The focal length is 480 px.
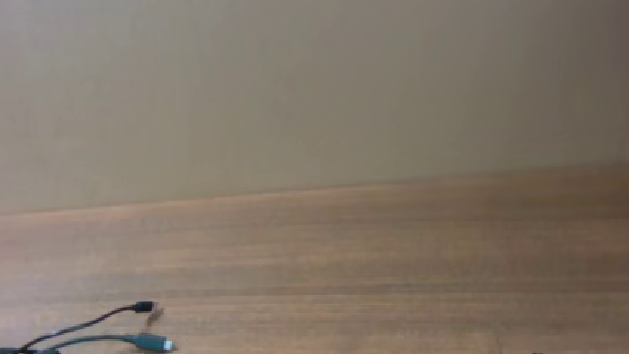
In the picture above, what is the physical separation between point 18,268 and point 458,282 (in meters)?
0.50

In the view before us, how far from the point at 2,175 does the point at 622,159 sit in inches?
33.25

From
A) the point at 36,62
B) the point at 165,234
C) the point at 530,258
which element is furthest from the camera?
the point at 36,62

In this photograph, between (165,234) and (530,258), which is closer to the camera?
(530,258)

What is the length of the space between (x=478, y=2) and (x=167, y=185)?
457 millimetres

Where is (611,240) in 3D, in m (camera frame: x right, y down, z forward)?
(0.269, 0.058, 0.435)

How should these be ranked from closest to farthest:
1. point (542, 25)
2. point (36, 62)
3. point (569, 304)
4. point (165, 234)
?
point (569, 304)
point (542, 25)
point (165, 234)
point (36, 62)

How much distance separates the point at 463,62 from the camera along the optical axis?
0.56m

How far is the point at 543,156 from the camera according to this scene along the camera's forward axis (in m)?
0.59

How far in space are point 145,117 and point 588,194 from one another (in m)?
0.54

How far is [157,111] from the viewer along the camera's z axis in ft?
2.06

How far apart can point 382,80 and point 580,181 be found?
0.833ft

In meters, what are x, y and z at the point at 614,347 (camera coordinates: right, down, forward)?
(0.203, 0.115, 0.321)

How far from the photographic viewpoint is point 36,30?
60.3cm

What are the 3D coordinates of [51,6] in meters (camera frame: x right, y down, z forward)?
(-0.323, -0.208, 0.588)

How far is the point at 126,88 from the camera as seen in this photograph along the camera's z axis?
621 mm

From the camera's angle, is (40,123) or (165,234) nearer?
(165,234)

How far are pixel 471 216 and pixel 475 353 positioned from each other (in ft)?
0.66

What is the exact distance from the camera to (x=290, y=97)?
0.60 m

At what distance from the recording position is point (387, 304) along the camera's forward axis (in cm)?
40.0

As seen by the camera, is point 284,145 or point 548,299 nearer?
point 548,299

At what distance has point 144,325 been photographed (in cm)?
42.0

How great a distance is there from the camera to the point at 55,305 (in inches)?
18.49
